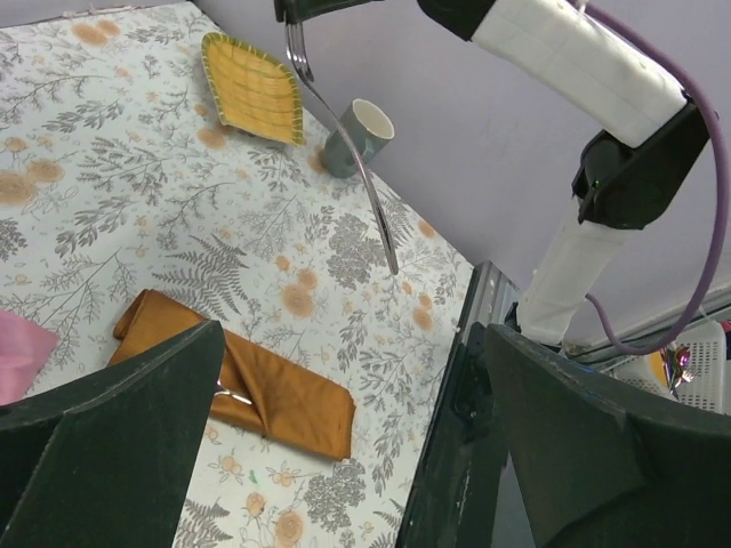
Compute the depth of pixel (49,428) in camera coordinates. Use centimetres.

Roughly 6.6 centimetres from the viewpoint.

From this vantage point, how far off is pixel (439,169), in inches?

33.0 inches from the camera.

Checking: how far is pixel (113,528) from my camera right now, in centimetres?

Around 8.4 centimetres.

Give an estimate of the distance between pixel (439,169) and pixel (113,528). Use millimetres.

819 millimetres or so.

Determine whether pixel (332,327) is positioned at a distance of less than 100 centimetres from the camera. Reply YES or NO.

YES

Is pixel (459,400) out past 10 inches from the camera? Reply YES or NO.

YES

